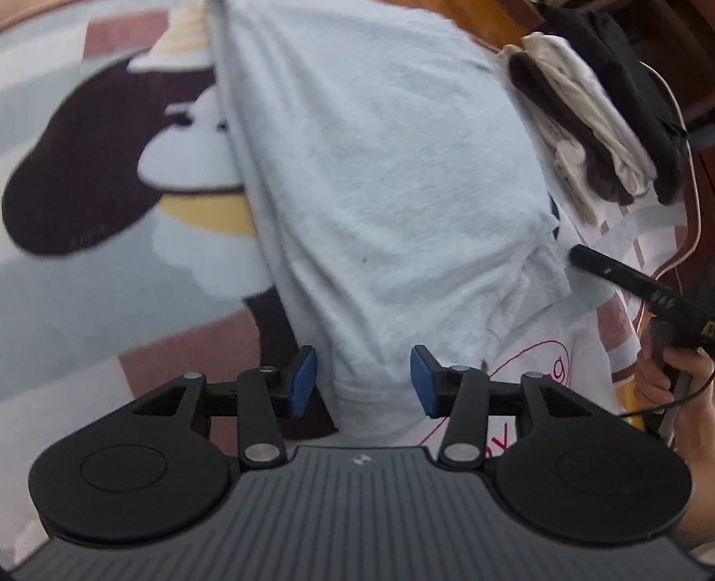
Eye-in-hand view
What's the distance to the surface at (320, 540) from the camera position? (Unit: centimeters)
4.3cm
What's the distance to the surface at (592, 507) from the camera position? (Unit: centimeters)
4.1cm
What's the distance to the surface at (235, 126) from the camera position? (Unit: centimeters)
18.8cm
What's the distance to the surface at (306, 59) from the camera position? (Unit: centimeters)
19.8cm
What's the distance to the surface at (204, 281) from the camera position? (Unit: centimeters)
16.2cm
What's the distance to the surface at (306, 530) from the camera position? (Unit: centimeters)
4.5cm
